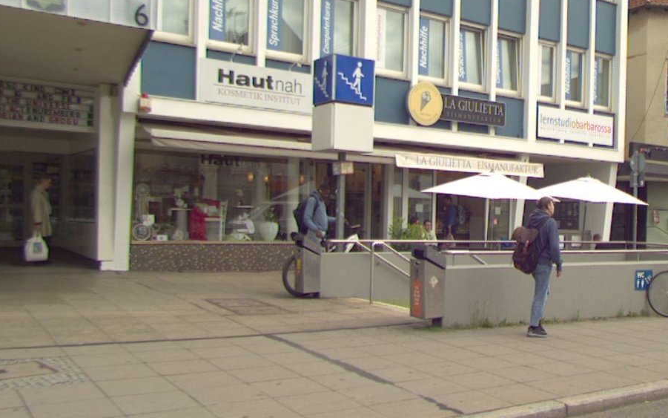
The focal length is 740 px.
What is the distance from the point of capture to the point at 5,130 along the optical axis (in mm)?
16533

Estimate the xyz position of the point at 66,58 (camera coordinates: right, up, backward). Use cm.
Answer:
(-418, 230, -1272)

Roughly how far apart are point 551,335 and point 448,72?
1068 cm

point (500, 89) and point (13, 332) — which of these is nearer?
point (13, 332)

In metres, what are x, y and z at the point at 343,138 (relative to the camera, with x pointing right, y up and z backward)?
(0.19, 1.08, -11.90)

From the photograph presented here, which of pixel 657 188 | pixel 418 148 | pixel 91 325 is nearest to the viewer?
pixel 91 325

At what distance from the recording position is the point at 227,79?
50.1 ft

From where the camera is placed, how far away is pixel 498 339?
310 inches

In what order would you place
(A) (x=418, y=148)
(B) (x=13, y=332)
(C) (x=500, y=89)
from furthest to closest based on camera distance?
1. (C) (x=500, y=89)
2. (A) (x=418, y=148)
3. (B) (x=13, y=332)

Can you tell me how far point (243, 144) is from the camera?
1472cm

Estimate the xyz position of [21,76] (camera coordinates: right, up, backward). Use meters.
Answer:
(-5.45, 2.24, -14.30)

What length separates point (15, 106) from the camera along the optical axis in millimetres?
14281

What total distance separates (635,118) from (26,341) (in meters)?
21.6

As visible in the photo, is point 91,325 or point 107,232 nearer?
point 91,325

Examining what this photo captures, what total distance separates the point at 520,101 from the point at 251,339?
13245 mm

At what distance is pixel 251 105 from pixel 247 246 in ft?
9.33

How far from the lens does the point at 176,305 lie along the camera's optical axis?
398 inches

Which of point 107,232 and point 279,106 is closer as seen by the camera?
point 107,232

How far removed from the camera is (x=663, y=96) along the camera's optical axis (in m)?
23.5

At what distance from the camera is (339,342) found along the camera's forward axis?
25.1ft

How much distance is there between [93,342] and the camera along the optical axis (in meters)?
7.34

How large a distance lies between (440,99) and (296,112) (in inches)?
146

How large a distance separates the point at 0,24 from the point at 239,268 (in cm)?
654
